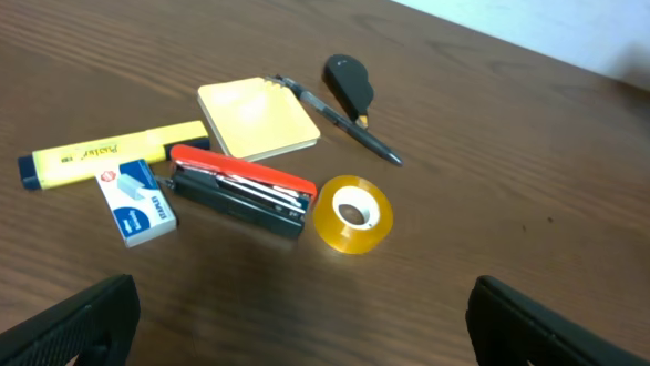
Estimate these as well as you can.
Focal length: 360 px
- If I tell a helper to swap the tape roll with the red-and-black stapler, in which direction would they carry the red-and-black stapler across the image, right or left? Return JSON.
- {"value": "right"}
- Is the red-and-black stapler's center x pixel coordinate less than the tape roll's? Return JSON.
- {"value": "yes"}
